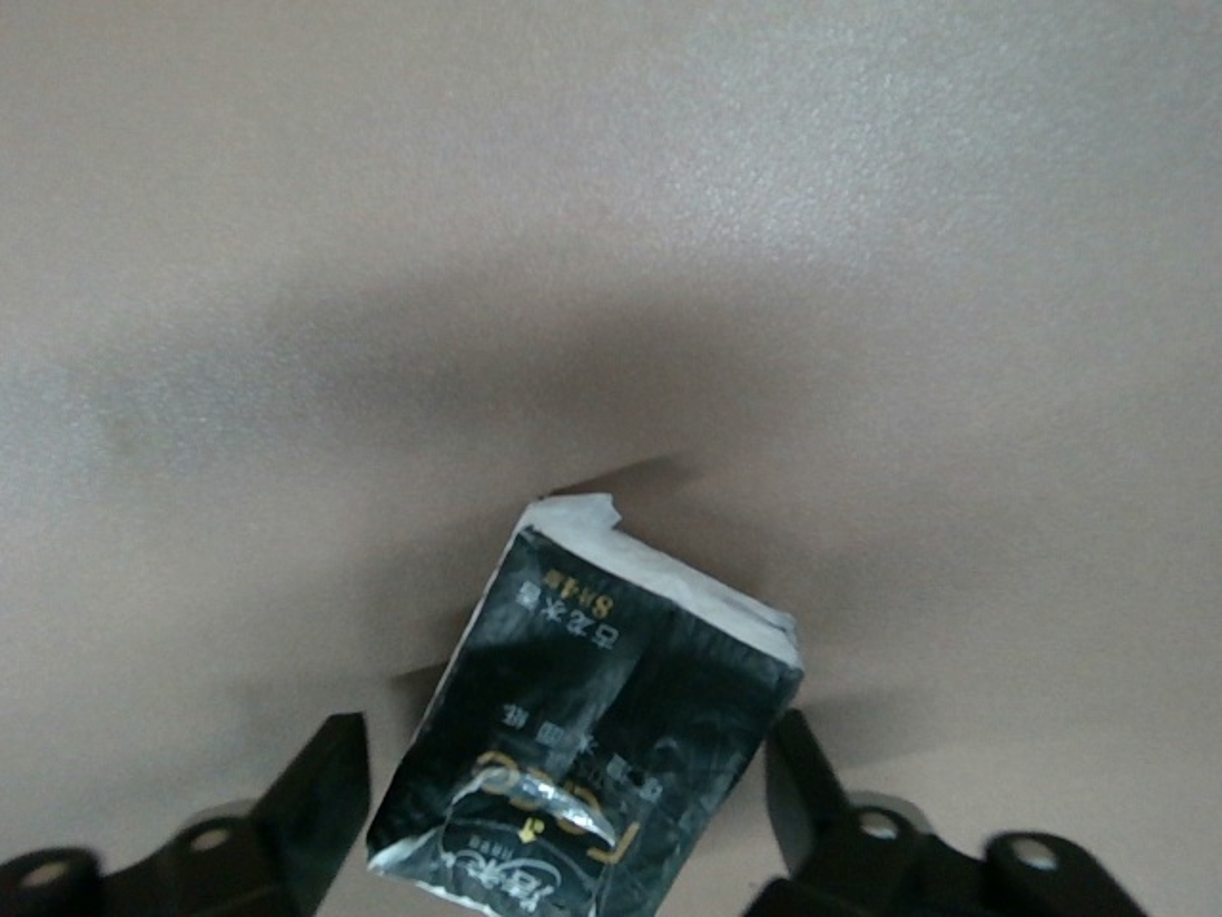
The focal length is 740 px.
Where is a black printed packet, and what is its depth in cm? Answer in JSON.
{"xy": [613, 688], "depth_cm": 12.8}
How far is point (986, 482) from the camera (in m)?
0.138
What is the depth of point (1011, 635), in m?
0.145
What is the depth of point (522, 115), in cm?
12.5
